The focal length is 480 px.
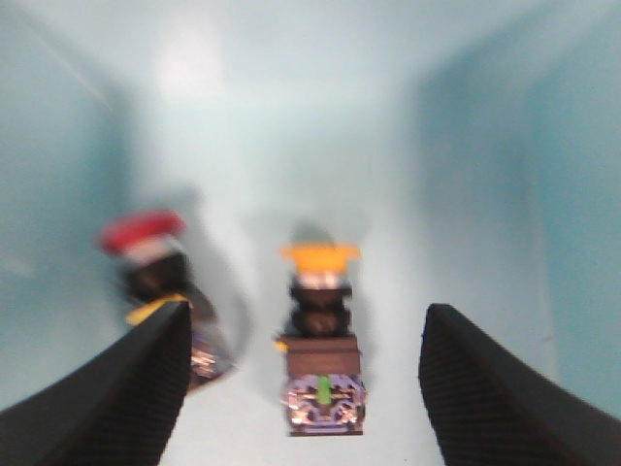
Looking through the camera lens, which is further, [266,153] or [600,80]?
[266,153]

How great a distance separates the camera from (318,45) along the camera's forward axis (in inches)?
8.52

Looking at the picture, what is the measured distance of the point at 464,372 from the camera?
0.301ft

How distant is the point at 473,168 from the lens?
0.25 metres

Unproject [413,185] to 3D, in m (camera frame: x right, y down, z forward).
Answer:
(0.055, -0.018, 0.246)

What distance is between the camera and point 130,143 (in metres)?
0.25

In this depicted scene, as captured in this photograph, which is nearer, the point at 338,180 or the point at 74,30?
the point at 74,30

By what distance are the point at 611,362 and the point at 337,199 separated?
0.452ft

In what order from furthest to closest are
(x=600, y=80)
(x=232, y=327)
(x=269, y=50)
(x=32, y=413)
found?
(x=232, y=327) > (x=269, y=50) > (x=600, y=80) > (x=32, y=413)

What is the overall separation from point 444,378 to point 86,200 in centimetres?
18.9

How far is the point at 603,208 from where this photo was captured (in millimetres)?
194

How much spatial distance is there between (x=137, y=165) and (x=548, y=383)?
0.723ft

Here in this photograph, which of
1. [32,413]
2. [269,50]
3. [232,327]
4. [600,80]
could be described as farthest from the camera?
[232,327]

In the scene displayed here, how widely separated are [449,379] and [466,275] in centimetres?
15.1

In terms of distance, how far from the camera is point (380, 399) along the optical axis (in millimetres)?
236

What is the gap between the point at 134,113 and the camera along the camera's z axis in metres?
0.25

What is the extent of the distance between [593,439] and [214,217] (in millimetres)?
205

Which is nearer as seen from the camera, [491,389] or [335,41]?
[491,389]

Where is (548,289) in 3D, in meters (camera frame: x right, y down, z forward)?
(0.119, 0.033, 0.237)

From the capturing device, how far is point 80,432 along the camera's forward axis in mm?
63

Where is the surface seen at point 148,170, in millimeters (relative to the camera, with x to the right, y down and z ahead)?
(-83, -27, 250)

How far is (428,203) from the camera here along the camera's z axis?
24.5 centimetres

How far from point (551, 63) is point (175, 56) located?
0.17 meters
